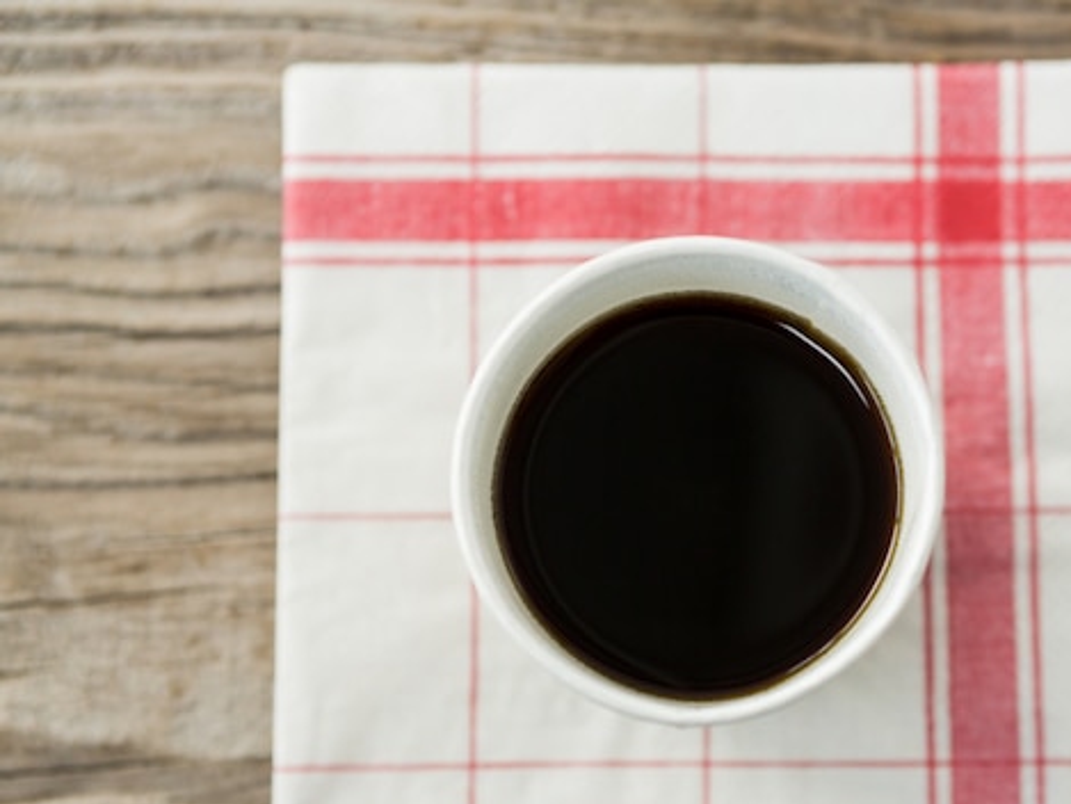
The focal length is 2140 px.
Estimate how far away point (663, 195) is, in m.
0.419
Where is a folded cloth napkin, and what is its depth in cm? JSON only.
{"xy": [807, 775], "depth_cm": 41.4}
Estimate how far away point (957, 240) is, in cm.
41.8
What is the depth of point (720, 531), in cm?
38.7
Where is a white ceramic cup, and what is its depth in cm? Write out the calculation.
Pixel: (727, 279)
Edges: (453, 476), (932, 416)
Size in the image = sqrt((932 - 453)**2 + (476 - 416)**2) = 483 px
Physical size ~ 8.2 cm
Distance from the camera = focal length * physical size / size in the image = 2140 * 8.2 / 483 = 36.3 cm
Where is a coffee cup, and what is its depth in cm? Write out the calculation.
Pixel: (695, 478)
Edges: (466, 560), (928, 396)
Size in the image = sqrt((928 - 466)**2 + (560 - 396)**2) = 490 px
Physical size ~ 8.8 cm
Distance from the camera = focal length * physical size / size in the image = 2140 * 8.8 / 490 = 38.4 cm
